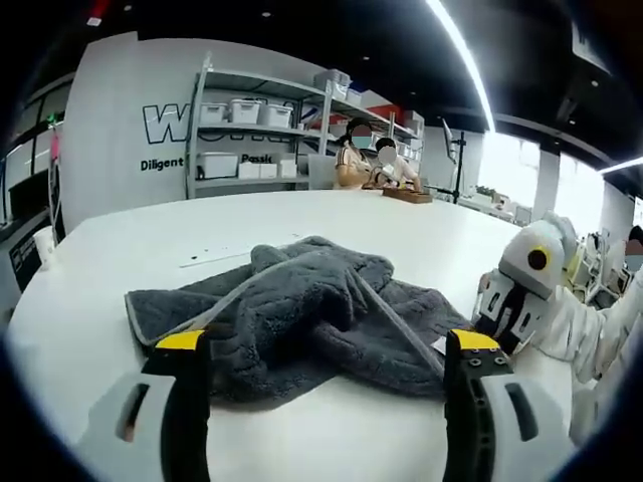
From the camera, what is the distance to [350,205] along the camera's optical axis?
0.876 meters

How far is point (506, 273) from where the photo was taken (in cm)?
16.8

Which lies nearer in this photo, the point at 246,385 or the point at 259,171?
the point at 246,385

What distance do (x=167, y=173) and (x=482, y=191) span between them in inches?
193.39

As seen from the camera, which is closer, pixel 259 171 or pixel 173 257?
pixel 173 257

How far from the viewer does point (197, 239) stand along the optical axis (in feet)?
1.297

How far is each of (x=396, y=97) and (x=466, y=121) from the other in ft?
7.313

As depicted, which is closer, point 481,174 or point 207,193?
point 207,193

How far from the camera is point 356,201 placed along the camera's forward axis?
0.996 m

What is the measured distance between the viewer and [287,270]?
20.0 centimetres

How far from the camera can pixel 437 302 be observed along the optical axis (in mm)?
247

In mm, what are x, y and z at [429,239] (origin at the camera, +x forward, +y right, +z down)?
(553, 296, -3)

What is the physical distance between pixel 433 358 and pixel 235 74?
2.393m

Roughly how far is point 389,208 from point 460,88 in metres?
4.063

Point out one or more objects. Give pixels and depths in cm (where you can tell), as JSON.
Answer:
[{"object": "gray towel", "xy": [302, 311], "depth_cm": 16.6}, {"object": "shelves", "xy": [256, 128], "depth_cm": 181.5}, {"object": "white tabletop", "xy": [131, 241]}]

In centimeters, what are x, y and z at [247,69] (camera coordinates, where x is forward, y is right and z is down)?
(193.7, -100.2, -220.4)

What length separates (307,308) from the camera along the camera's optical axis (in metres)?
0.168

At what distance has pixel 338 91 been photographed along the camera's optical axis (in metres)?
2.380
